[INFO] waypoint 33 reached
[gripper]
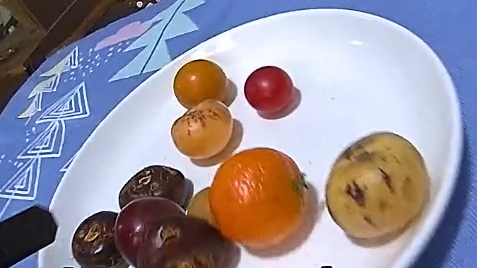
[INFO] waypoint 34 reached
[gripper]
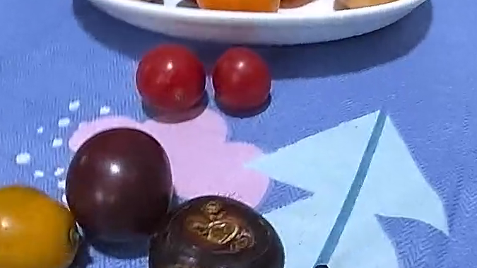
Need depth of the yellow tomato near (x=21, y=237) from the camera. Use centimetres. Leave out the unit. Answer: 12.9
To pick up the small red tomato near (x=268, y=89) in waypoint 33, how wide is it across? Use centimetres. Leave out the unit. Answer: 3.2
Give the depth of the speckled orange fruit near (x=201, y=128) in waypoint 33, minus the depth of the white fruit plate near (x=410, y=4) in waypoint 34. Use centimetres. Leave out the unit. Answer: 6.3
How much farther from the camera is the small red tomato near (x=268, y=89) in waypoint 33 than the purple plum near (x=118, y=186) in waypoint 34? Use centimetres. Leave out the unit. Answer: 12.3
